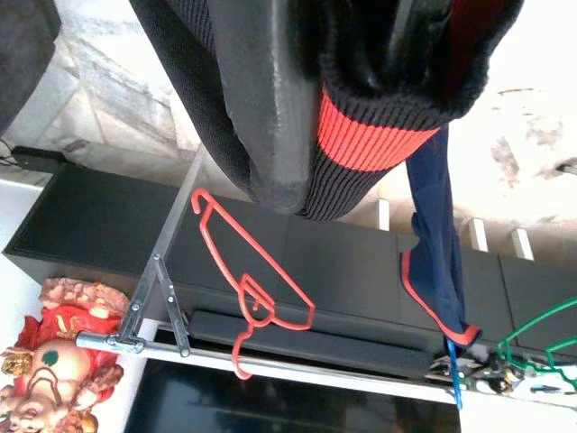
> At what distance from the camera does pixel 76,113 appear?
1259 mm
> Estimate, in the real 3D scene, the distance from pixel 76,113 to pixel 43,354.
789 mm
> Give me the direct distance from pixel 42,129 to pixel 387,39.
1618 mm
> Which is nearer in depth, pixel 42,129 or pixel 43,354?
Pixel 43,354
> I want to know how far pixel 142,92 is from the camera.
1148 mm
> Determine whether pixel 73,118 is positioned farther from the camera than pixel 387,39. Reply YES or NO.
YES
> What is the Euclidean distance between pixel 73,118 and pixel 316,48?
1475 mm
> I need to know: is pixel 316,48 over 30 mm from the camera? Reply YES or NO.
YES
